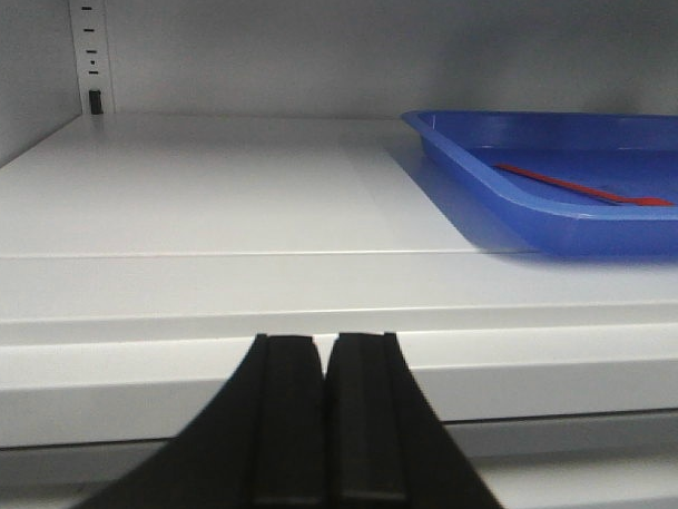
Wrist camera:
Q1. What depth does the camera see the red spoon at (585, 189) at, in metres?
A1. 0.369

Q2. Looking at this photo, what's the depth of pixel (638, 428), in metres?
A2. 0.227

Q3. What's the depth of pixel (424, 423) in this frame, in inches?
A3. 3.4

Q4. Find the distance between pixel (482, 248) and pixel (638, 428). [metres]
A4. 0.101

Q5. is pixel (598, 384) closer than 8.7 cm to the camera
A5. no

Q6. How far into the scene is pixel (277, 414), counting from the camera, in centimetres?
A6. 8.7

